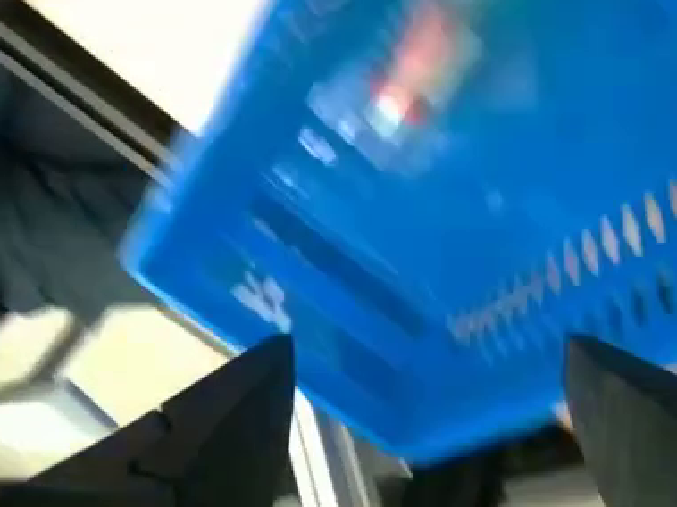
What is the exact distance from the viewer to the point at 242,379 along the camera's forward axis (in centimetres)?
8.4

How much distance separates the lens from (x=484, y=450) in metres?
0.20

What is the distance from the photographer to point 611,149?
5.94 inches

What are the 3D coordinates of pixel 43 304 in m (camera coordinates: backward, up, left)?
(-0.658, -0.056, 0.321)

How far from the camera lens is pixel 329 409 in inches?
7.39

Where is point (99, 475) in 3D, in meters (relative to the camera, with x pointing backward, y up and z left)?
(-0.060, -0.022, 0.024)

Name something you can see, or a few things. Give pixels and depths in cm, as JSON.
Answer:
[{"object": "basket", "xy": [529, 211], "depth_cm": 17.3}]

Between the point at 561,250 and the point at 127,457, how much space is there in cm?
14.8

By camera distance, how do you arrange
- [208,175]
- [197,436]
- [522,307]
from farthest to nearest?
1. [522,307]
2. [208,175]
3. [197,436]

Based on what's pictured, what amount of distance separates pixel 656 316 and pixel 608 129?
0.05m

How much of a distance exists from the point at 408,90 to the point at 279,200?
0.212 ft

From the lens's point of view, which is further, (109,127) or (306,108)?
(109,127)

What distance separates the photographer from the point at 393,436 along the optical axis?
0.19 metres

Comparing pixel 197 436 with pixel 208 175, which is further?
pixel 208 175

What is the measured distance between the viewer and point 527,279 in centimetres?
18.7

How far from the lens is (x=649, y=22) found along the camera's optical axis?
0.13 metres

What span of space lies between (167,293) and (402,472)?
0.11m

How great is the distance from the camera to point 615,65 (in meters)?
0.14
